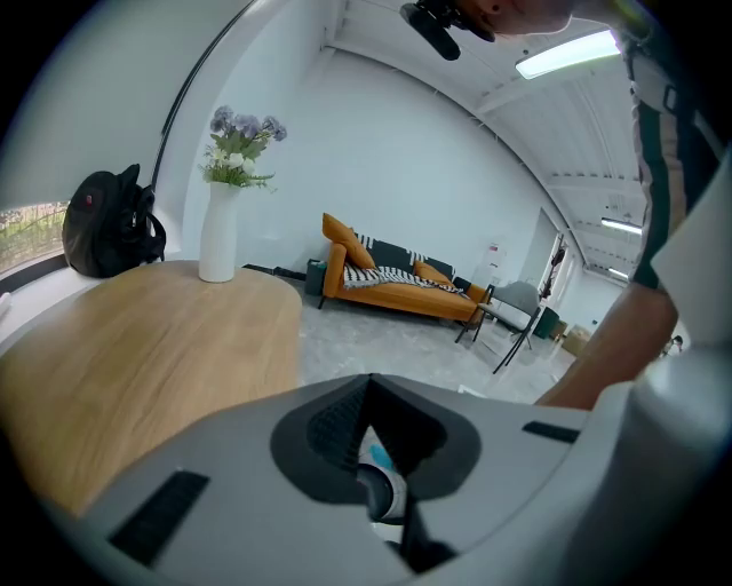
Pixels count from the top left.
What's the distance from my viewpoint to pixel (243, 256)? (Unit: centimetres) Roughly is fine. Spell it out.
One hundred fifty-nine centimetres
What depth does the camera see pixel (510, 183) at? (Unit: centimetres) Roughly is fine. Spell it out.
One hundred ninety-four centimetres
How far back from the lens is pixel (380, 268)? (Unit: centimetres) Roughly is fine. Spell it out.
One hundred fifty-seven centimetres
Find the distance between pixel (468, 168) and the camera. (Unit: centimetres) Roughly is fine. Spell it out.
One hundred seventy-six centimetres
When you look at this picture and think about how far things are from the camera, which would you say is nearer, pixel (329, 137) or pixel (458, 291)?
Pixel (329, 137)
